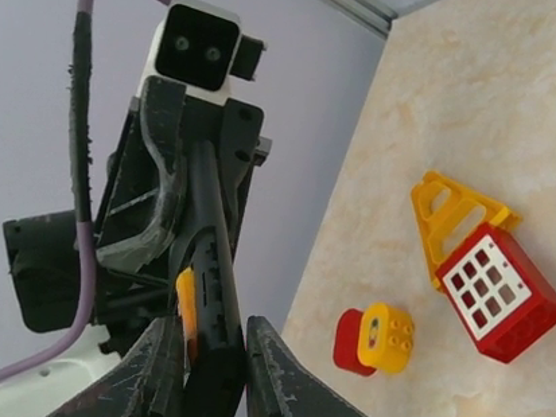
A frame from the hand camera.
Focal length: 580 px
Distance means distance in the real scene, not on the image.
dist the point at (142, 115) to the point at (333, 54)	63.7 centimetres
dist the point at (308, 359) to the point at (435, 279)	21.6 centimetres
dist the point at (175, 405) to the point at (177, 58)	24.1 centimetres
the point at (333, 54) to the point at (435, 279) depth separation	33.3 centimetres
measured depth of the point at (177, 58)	32.3 centimetres
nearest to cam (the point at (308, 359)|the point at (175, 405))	the point at (175, 405)
